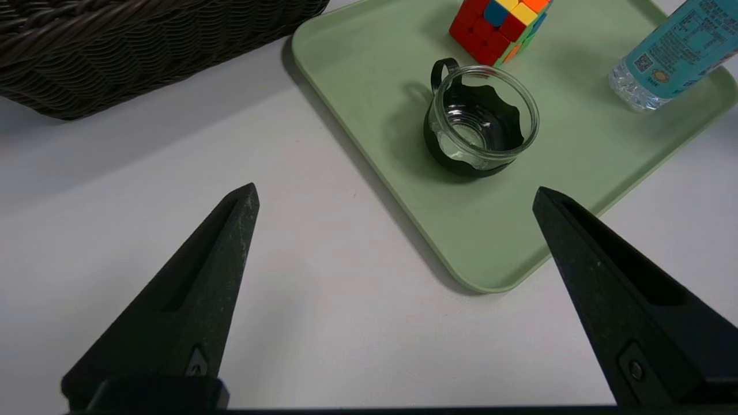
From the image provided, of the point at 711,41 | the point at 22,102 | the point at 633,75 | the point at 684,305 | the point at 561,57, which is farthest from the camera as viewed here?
the point at 561,57

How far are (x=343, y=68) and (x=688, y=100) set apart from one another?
0.34 meters

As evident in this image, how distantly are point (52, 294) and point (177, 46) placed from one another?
174mm

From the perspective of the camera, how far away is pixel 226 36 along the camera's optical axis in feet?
0.88

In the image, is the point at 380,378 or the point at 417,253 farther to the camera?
the point at 417,253

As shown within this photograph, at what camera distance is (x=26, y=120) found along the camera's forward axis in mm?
257

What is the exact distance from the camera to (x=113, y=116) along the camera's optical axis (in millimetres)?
267

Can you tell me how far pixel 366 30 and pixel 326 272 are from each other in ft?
0.72

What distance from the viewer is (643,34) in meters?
0.39

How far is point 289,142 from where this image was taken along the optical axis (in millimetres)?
282

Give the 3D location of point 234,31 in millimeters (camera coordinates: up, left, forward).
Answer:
(130, 97, 269)

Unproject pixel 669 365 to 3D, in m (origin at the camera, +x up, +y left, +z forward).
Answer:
(-0.029, -0.056, 0.069)

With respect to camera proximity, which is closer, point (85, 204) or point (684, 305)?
point (684, 305)

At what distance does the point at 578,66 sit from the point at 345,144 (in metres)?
0.25

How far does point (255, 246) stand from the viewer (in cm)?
25.0

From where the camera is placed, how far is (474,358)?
24.5 cm

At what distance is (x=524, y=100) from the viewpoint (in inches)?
10.58

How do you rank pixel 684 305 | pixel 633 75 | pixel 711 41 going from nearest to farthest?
pixel 684 305, pixel 711 41, pixel 633 75

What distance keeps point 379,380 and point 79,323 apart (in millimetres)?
182

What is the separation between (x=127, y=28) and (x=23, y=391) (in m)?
0.20

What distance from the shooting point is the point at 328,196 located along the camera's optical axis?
27.1 centimetres

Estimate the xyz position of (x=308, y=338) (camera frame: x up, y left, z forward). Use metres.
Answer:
(-0.081, 0.038, 0.234)
